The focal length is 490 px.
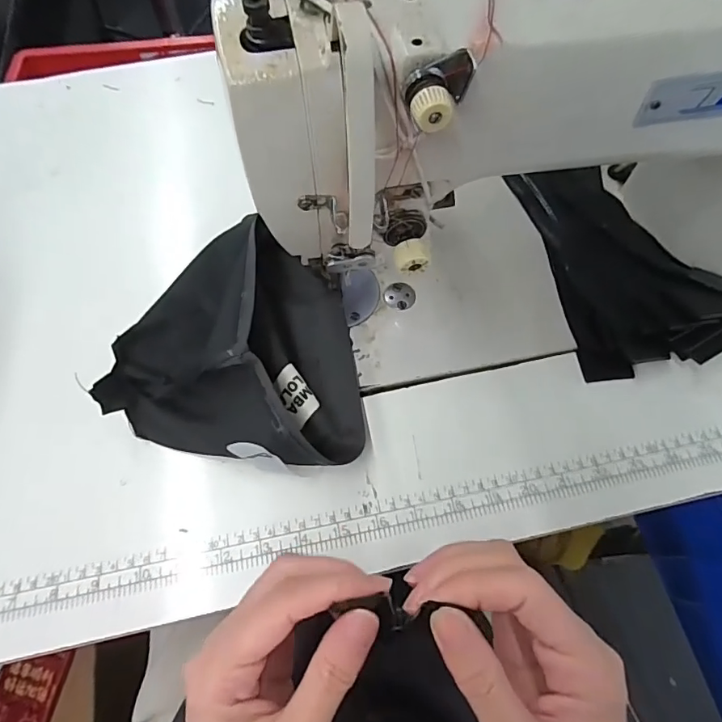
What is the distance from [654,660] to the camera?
893 millimetres

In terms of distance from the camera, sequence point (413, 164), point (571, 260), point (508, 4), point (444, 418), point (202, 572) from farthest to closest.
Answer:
point (571, 260) > point (444, 418) > point (202, 572) > point (413, 164) > point (508, 4)

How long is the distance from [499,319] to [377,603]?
0.243m

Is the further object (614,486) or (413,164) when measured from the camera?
(614,486)

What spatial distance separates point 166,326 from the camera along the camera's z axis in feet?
1.087

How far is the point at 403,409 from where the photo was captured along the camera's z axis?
34.5cm

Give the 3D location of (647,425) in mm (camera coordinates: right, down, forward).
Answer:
(196, 43, 344)

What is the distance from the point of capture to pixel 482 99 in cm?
19.8

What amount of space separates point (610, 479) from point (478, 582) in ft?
0.563

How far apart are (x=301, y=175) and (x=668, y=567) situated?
0.544m

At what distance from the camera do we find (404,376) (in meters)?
0.358

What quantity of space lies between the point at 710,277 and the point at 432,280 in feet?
0.660

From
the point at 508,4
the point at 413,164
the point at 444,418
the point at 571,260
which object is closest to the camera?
the point at 508,4

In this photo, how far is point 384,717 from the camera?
38.1 centimetres

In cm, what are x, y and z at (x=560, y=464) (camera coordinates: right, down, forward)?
(13.2, 6.8, 33.3)

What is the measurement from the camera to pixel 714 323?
1.100ft

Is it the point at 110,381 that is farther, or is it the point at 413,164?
the point at 110,381

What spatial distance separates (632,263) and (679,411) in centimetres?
10.9

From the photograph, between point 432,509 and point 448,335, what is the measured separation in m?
0.128

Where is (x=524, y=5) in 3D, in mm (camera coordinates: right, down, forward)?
(63, -138, 184)

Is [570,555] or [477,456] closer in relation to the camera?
[477,456]

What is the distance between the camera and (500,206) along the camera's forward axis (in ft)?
1.388

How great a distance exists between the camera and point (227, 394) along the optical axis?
1.009 feet
